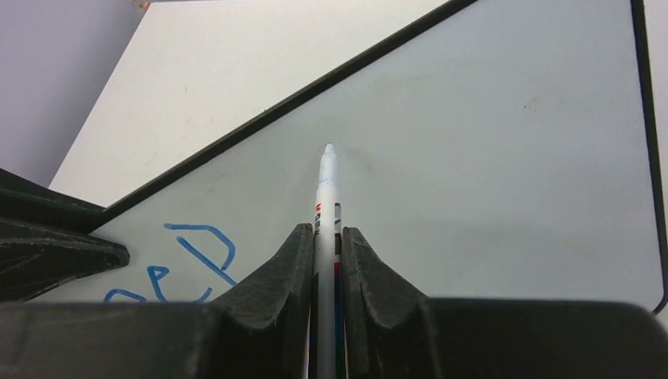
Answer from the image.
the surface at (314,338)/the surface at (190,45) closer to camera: The surface at (314,338)
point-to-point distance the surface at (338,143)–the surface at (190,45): 58.0 cm
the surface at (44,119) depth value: 68.2 cm
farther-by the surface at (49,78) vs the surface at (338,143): 47.7 cm
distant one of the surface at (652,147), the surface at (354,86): The surface at (652,147)
